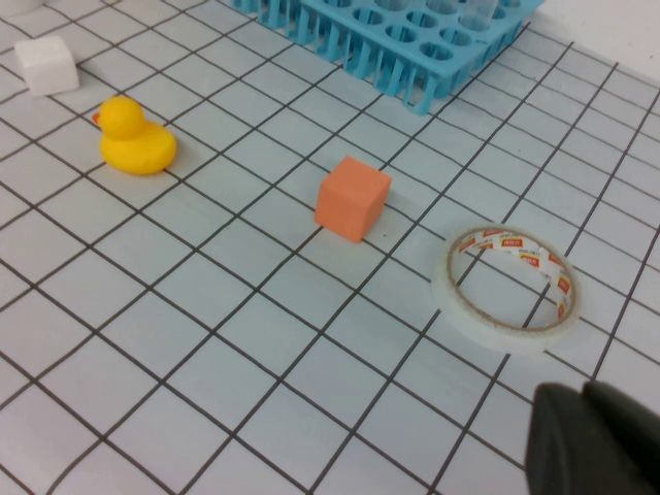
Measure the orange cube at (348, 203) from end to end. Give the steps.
Physical size ≈ 5.1 cm
Edges: (334, 232), (368, 165)
Size in the image = √((368 − 334)² + (232 − 165)²) = 75 px
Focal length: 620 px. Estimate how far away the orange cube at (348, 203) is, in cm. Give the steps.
Distance from the camera = focal length × physical size / size in the image = 620 × 5.1 / 75 = 42.2 cm
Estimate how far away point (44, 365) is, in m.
0.336
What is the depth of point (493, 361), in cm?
38.2
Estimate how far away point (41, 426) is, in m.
0.315
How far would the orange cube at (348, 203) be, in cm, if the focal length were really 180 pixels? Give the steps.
Distance from the camera = focal length × physical size / size in the image = 180 × 5.1 / 75 = 12.2 cm
